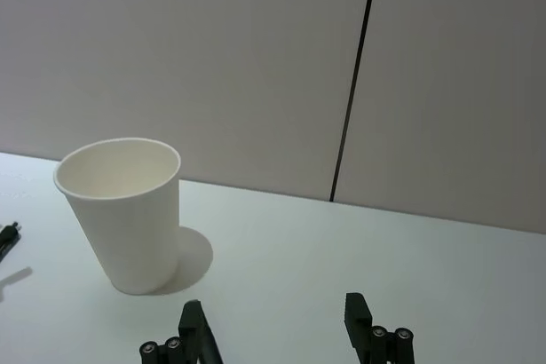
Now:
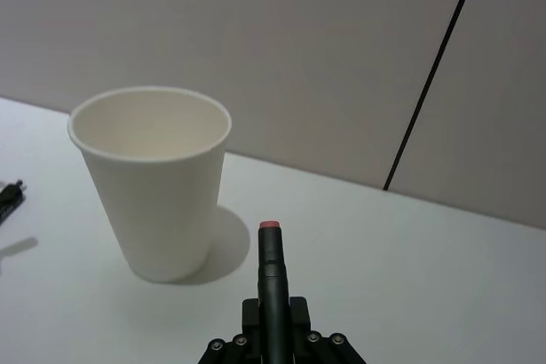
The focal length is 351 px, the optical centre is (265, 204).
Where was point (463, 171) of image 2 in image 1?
[388, 180]
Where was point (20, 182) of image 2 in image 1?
[16, 223]
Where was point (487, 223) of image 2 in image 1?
[414, 221]
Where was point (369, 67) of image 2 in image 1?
[297, 104]
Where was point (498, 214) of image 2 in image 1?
[424, 212]
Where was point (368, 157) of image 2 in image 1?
[310, 175]
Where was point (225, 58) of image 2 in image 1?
[181, 104]
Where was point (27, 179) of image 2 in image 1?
[22, 220]
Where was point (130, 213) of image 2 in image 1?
[106, 239]
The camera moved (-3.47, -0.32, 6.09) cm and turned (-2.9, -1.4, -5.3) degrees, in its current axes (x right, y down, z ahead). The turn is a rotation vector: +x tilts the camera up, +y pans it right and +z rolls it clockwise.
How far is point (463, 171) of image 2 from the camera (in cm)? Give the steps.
In image 1: (388, 180)
Lens distortion: small
Corrected for the turn = (388, 180) rotated by (2.9, 1.4, 5.3) degrees = (401, 174)
Shift in x = 401 - 463 = -62 px
Pixels from centre = 401 - 265 = 136 px
Depth = (focal length · move right - pixels from centre · move ahead) / shift = (351 · (-3.47) - 136 · 6.09) / (-62) = (-1217.97 - 828.24) / (-62) = -2046.21 / (-62) = 33.0 cm
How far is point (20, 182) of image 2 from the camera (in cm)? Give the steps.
In image 1: (16, 223)
Lens distortion: small
Corrected for the turn = (16, 223) rotated by (2.9, 1.4, 5.3) degrees = (29, 183)
Shift in x = 29 - 20 = 9 px, too small to triangulate
Depth by eye ≈ 31.3 cm
